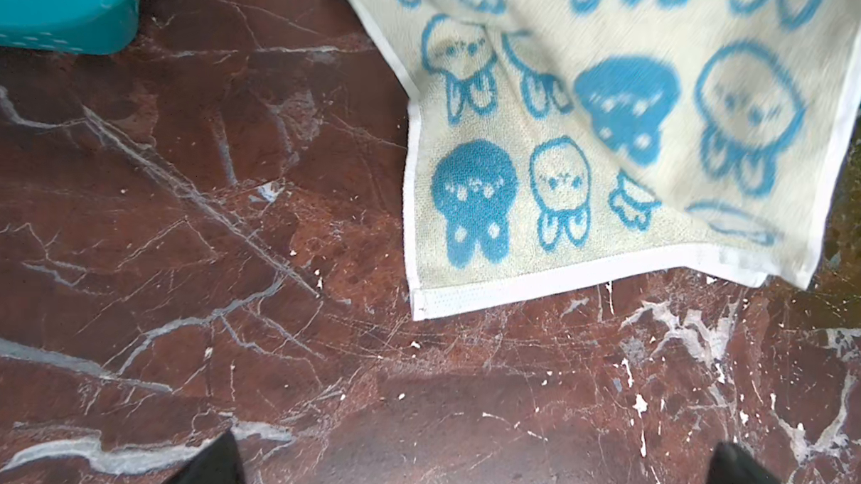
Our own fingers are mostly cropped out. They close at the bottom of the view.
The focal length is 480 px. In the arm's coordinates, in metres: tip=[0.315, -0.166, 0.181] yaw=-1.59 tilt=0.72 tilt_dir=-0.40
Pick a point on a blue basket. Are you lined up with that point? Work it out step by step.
Blue basket: at (6, 9)
Spot straight below the gripper: (365, 366)
Offset right in the picture ≈ -0.117 m
Offset up in the picture ≈ 0.110 m
Picture right, in the arm's axes = (cos(yaw), sin(yaw)) = (cos(-1.59), sin(-1.59)) = (-0.019, -1.000)
Picture up, in the arm's axes = (-sin(yaw), cos(yaw)) = (1.000, -0.019)
Move = offset right × picture right + offset up × picture up = -0.117 × (-0.019, -1.000) + 0.110 × (1.000, -0.019) = (0.112, 0.115) m
New position = tip + move = (0.315, -0.166) + (0.112, 0.115) = (0.427, -0.051) m
Length of the move = √(0.112² + 0.115²) = 0.161 m
Lined up (within 0.02 m)? 0.161 ≥ 0.02, so no
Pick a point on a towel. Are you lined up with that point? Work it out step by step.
Towel: at (627, 12)
Spot straight below the gripper: (365, 366)
Offset right in the picture ≈ 0.087 m
Offset up in the picture ≈ 0.139 m
Picture right, in the arm's axes = (cos(yaw), sin(yaw)) = (cos(-1.59), sin(-1.59)) = (-0.019, -1.000)
Picture up, in the arm's axes = (-sin(yaw), cos(yaw)) = (1.000, -0.019)
Move = offset right × picture right + offset up × picture up = 0.087 × (-0.019, -1.000) + 0.139 × (1.000, -0.019) = (0.137, -0.090) m
New position = tip + move = (0.315, -0.166) + (0.137, -0.090) = (0.452, -0.256) m
Length of the move = √(0.137² + (-0.090)²) = 0.164 m
Lined up (within 0.02 m)? 0.164 ≥ 0.02, so no
